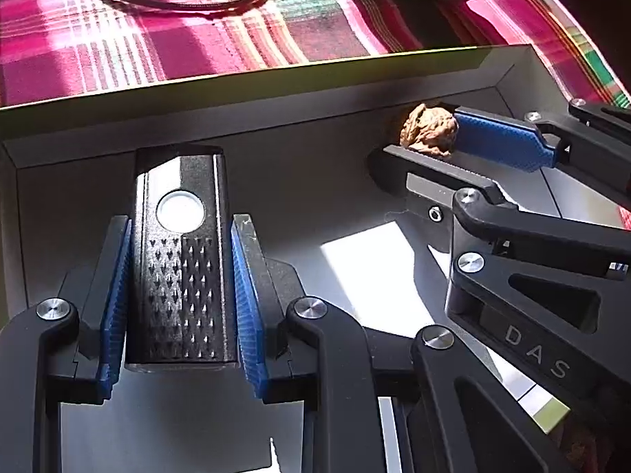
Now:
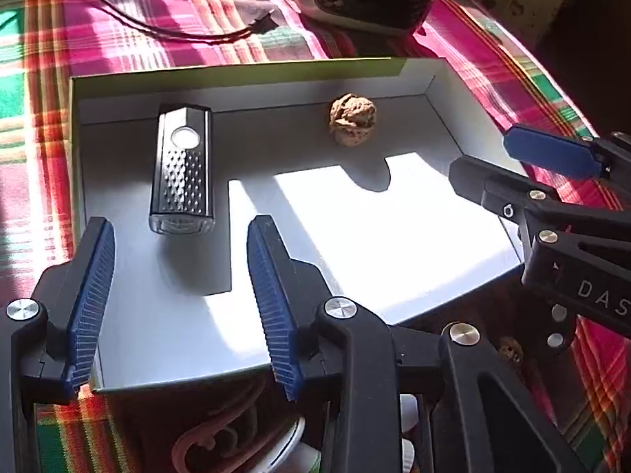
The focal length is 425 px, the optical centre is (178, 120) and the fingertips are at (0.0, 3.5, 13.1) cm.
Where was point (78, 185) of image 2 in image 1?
[16, 273]
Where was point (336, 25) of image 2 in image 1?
out of view
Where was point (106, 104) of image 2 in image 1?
[49, 141]
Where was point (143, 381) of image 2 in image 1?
out of view
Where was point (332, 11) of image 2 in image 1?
out of view
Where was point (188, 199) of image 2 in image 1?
[190, 334]
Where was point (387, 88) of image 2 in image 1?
[457, 83]
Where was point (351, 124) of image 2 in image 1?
[432, 149]
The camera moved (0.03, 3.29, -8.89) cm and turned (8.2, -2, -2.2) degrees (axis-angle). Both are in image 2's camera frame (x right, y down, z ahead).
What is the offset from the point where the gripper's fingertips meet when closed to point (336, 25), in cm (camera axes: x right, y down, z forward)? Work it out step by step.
Match in image 1: out of view, so can't triangulate
Estimated depth ≈ 30.9 cm
Right of the camera ≈ 12.4 cm
Down from the camera ≈ -7.4 cm
Offset = (right, down, depth) - fingertips = (12.4, -7.4, 30.9) - (0.0, 3.5, 13.1) = (12.4, -10.9, 17.8) cm
Would closing now pinch that exact spot? no
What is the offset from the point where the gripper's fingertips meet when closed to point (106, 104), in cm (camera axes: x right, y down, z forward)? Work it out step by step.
Match in image 1: (49, 141)
Lens distortion: small
Corrected for the turn = (49, 141) rotated by (-8.2, 2, 2.2) degrees = (61, 198)
Disparity in y = 198 - 104 = 94 px
Pixels from centre = 198 - 120 = 78 px
Depth = (focal length * move down - pixels from centre * move ahead) / disparity = (425 * 3.29 - 78 * (-8.89)) / 94 = (1398.25 - (-693.42)) / 94 = 2091.67 / 94 = 22.3 cm
Right of the camera = (x - centre x) * depth / focal length = (106 - 178) * 22.3 / 425 = -3.8 cm
Down from the camera = (y - centre y) * depth / focal length = (104 - 120) * 22.3 / 425 = -0.8 cm
Offset = (right, down, depth) - fingertips = (-3.8, -0.8, 22.3) - (0.0, 3.5, 13.1) = (-3.8, -4.3, 9.2) cm
Would closing now pinch that exact spot? no
